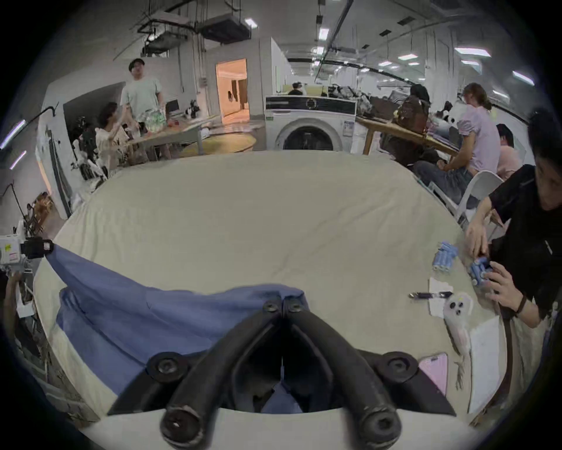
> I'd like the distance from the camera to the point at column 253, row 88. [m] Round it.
~4.29 meters.
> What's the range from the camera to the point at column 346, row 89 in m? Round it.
~0.95 meters.
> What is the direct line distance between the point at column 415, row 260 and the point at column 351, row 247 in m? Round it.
~0.16 meters.
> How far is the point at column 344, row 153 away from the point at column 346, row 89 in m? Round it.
~0.72 meters.
